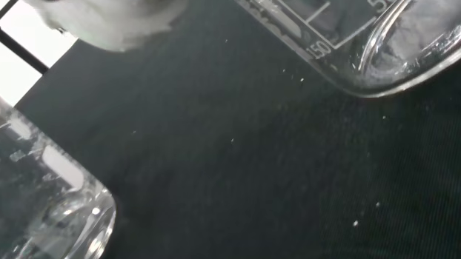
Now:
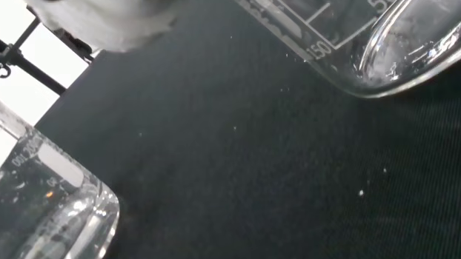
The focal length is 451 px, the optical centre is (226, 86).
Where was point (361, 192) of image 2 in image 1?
[355, 223]
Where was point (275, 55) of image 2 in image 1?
[272, 71]
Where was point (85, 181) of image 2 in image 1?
[85, 182]
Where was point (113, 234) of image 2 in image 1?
[109, 234]
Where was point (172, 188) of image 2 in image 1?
[169, 194]
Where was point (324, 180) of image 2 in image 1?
[321, 206]
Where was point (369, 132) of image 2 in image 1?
[364, 165]
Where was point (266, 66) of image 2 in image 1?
[263, 81]
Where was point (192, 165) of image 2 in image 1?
[189, 173]
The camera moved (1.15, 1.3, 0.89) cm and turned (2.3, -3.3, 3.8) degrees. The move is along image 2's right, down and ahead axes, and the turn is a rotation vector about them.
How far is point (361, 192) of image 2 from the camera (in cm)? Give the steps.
Same point in image 1: (355, 223)
Lens distortion: small
Without the rotation = (355, 223) rotated by (-2.3, 3.3, -3.8) degrees = (395, 236)
Parallax in y = 236 − 192 = 44 px
Pixels from centre = 236 − 86 = 150 px
Depth = (focal length × move down − pixels from centre × move ahead) / parallax = (451 × 1.3 − 150 × 0.89) / 44 = (586.3 − 133.5) / 44 = 452.8 / 44 = 10.3 cm
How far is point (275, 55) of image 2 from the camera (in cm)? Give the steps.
Same point in image 1: (272, 71)
Lens distortion: small
Without the rotation = (272, 71) rotated by (-2.3, 3.3, -3.8) degrees = (298, 85)
Parallax in y = 85 − 55 = 30 px
Pixels from centre = 85 − 86 = -1 px
Depth = (focal length × move down − pixels from centre × move ahead) / parallax = (451 × 1.3 − (-1) × 0.89) / 30 = (586.3 − (-0.89)) / 30 = 587.19 / 30 = 19.6 cm
